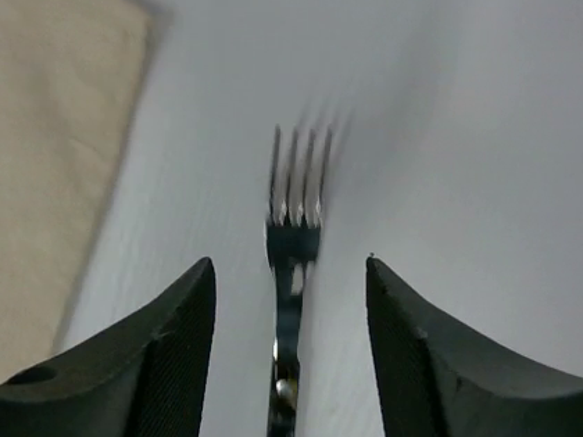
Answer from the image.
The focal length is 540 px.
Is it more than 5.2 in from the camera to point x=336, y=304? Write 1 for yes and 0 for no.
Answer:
1
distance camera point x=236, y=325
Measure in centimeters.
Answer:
24.2 cm
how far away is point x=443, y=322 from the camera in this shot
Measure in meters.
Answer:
0.098 m
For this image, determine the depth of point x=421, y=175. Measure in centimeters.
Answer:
23.1 cm
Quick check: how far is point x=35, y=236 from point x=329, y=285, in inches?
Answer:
5.0 in
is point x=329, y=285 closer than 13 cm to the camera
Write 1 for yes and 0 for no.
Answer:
0
